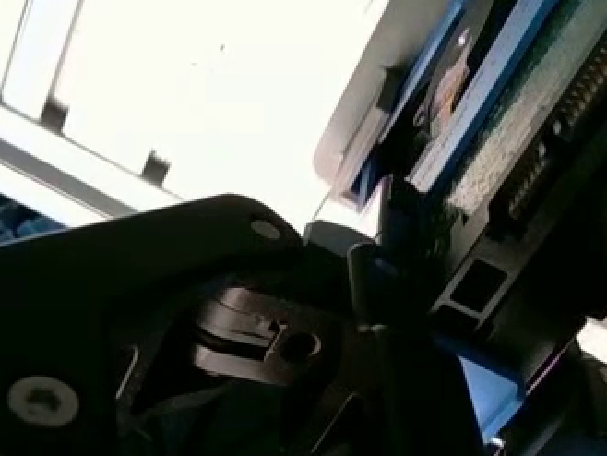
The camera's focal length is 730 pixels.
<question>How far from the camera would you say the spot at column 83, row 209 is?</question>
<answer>I'd estimate 30.1cm.</answer>
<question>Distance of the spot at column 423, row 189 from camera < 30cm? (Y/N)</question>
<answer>Y</answer>
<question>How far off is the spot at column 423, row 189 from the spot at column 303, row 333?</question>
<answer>It's about 5.4cm.</answer>
